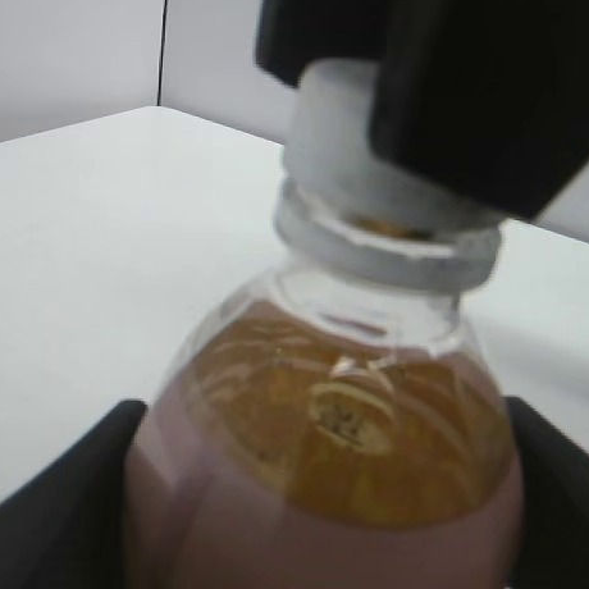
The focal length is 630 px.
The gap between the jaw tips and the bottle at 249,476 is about 4.7 cm.
